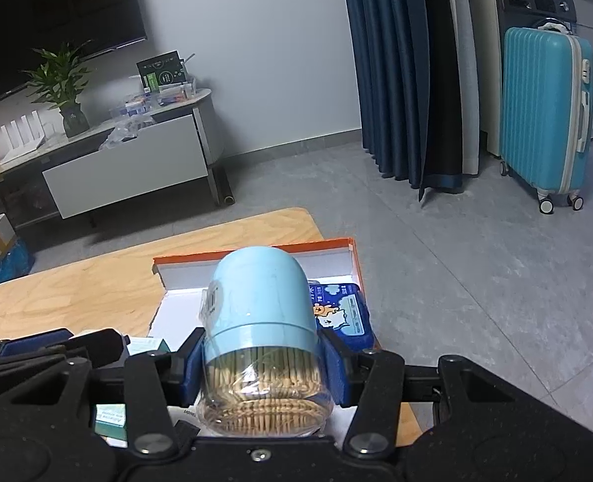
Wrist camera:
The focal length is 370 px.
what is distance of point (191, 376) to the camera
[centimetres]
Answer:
about 10.1 cm
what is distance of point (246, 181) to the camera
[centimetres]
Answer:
about 160.6 cm
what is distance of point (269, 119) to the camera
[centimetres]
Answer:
about 166.4 cm
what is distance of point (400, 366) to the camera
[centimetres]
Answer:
about 9.0 cm
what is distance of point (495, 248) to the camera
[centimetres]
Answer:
about 98.2 cm
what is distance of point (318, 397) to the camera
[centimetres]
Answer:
about 10.7 cm
